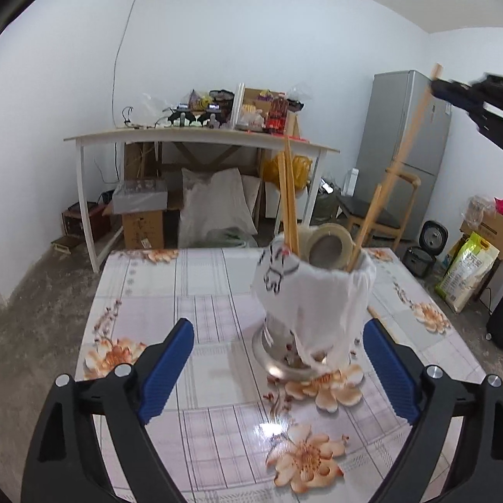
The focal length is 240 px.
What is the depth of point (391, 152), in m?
1.697
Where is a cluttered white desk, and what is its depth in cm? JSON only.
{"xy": [198, 136], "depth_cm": 78.1}
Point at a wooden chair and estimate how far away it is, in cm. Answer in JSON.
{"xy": [385, 216], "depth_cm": 129.2}
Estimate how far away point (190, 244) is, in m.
1.296
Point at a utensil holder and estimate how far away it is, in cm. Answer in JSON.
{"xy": [314, 306], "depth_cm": 20.3}
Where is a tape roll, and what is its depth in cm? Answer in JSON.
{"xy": [330, 248], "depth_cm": 25.3}
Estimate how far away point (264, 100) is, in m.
1.609
